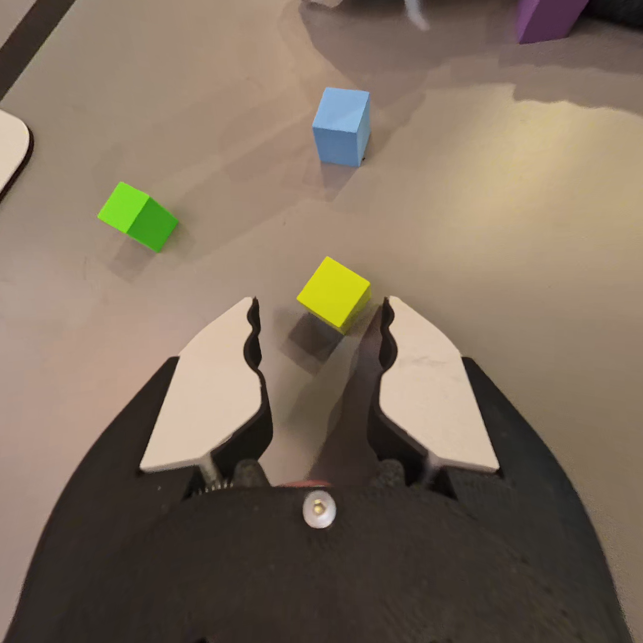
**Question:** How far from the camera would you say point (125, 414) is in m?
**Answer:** 0.070 m.

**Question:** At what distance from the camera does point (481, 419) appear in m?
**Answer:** 0.069 m.

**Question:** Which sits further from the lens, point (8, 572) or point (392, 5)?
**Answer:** Point (392, 5).

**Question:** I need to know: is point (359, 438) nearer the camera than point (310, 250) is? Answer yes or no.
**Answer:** Yes.

